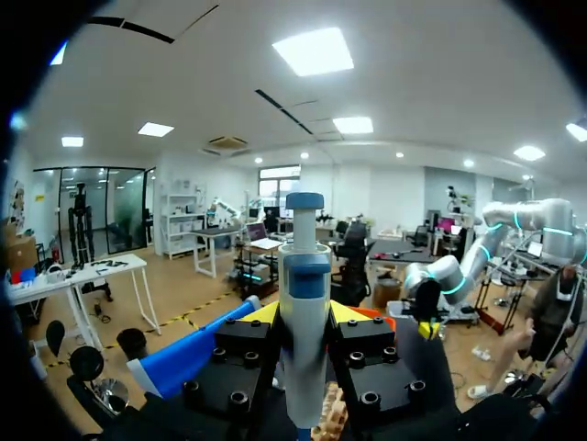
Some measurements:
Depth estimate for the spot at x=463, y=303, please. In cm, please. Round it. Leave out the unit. 176
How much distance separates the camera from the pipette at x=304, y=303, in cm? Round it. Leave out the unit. 8
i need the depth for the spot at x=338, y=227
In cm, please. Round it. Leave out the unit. 283
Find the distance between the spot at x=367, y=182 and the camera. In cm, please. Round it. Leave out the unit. 505
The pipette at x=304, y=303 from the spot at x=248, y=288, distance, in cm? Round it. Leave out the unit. 266
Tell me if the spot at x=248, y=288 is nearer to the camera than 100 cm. No.
